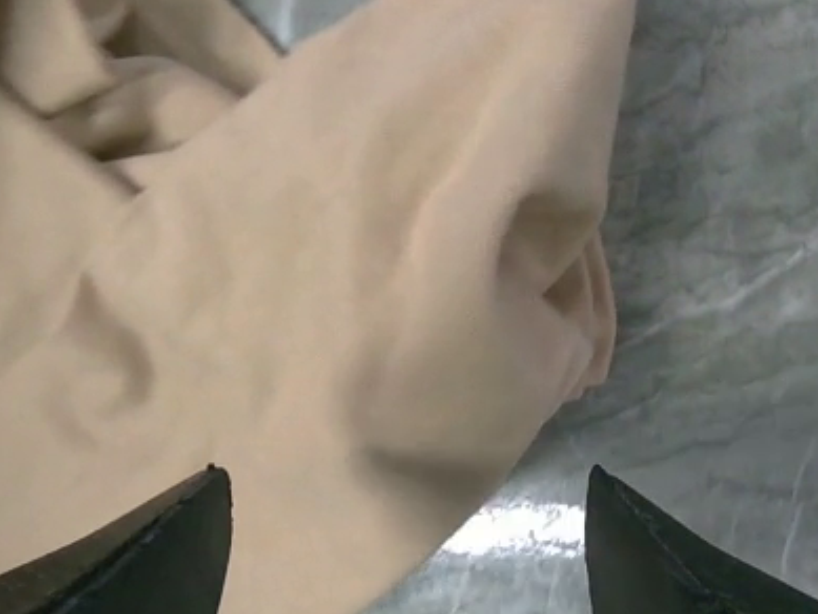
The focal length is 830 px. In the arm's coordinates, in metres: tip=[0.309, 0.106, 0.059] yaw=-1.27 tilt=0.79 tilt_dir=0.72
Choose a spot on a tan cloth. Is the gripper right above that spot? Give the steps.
Tan cloth: at (83, 249)
Spot straight below the gripper: (448, 465)
Offset right in the picture ≈ -0.106 m
Offset up in the picture ≈ 0.044 m
Picture right, in the arm's axes = (cos(yaw), sin(yaw)) = (cos(-1.27), sin(-1.27)) = (0.296, -0.955)
Picture up, in the arm's axes = (-sin(yaw), cos(yaw)) = (0.955, 0.296)
Move = offset right * picture right + offset up * picture up = -0.106 * (0.296, -0.955) + 0.044 * (0.955, 0.296) = (0.011, 0.114) m
Target = tip + move = (0.309, 0.106) + (0.011, 0.114) = (0.320, 0.220) m
Distance to move = sqrt(0.011^2 + 0.114^2) = 0.115 m
Lined up (within 0.02 m)? 0.115 >= 0.02, so no
